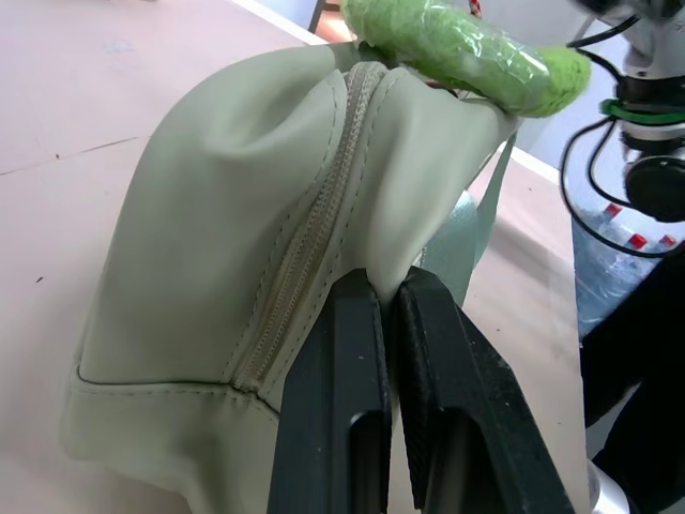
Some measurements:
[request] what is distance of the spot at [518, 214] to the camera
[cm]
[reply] I'd estimate 51.6 cm.
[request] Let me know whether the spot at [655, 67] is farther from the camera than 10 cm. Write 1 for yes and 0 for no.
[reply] 1
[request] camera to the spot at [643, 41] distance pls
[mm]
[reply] Approximately 293 mm.
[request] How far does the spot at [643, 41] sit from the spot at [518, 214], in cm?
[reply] My estimate is 24.4 cm.
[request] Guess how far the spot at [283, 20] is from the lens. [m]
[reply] It's about 0.743 m away.
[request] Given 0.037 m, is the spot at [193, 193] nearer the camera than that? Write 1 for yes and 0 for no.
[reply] 0
